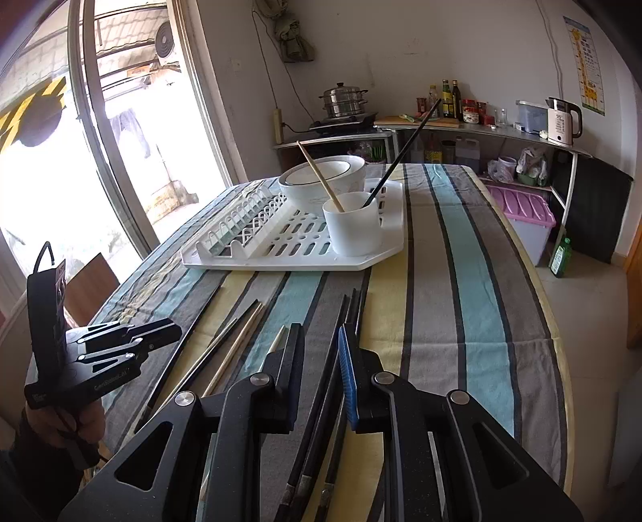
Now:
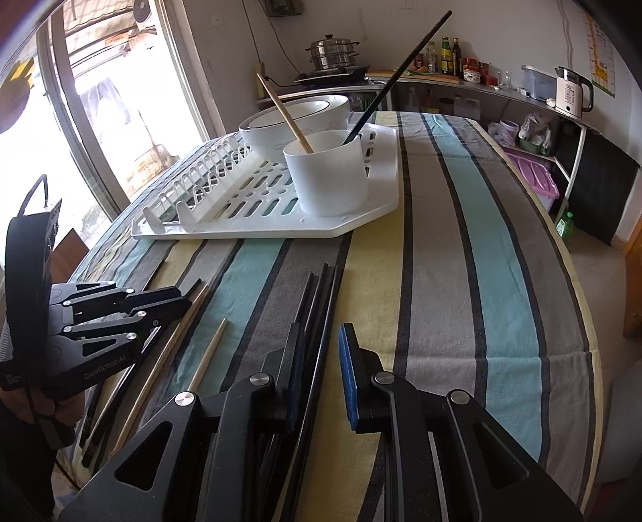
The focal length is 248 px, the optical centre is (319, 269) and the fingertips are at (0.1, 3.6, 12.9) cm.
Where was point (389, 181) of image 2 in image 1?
[397, 229]
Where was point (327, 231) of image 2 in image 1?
[354, 266]
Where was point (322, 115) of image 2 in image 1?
[346, 177]
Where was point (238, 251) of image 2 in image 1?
[287, 280]
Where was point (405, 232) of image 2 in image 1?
[408, 266]
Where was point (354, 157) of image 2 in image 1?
[372, 213]
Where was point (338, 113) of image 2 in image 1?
[358, 174]
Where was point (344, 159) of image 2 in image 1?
[365, 215]
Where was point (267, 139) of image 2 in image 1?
[303, 195]
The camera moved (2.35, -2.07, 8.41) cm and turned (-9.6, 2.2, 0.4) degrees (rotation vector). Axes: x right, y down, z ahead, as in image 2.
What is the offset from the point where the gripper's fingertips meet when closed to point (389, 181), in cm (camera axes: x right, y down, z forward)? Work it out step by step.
Match in image 1: (397, 229)
Lens distortion: small
Corrected for the turn = (397, 229) rotated by (9.6, -2.2, -0.4) degrees = (389, 185)
Parallax in y = 185 - 181 = 4 px, too small to triangulate
Depth by eye: about 22.4 cm
Right of the camera: about 6.9 cm
Down from the camera: about -8.6 cm
From the fingertips = (right, down, depth) - fingertips = (6.9, -8.6, 22.4) - (0.1, 3.6, 12.9) = (6.8, -12.2, 9.5) cm
If I closed now, would that point be between the fingertips? no
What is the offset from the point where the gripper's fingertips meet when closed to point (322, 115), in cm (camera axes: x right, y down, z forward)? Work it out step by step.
Match in image 1: (346, 177)
Lens distortion: too large to triangulate
Depth by eye: about 23.9 cm
Right of the camera: about 0.4 cm
Down from the camera: about -17.3 cm
From the fingertips = (right, down, depth) - fingertips = (0.4, -17.3, 23.9) - (0.1, 3.6, 12.9) = (0.3, -20.9, 11.0) cm
If I closed now, would that point be between the fingertips? no
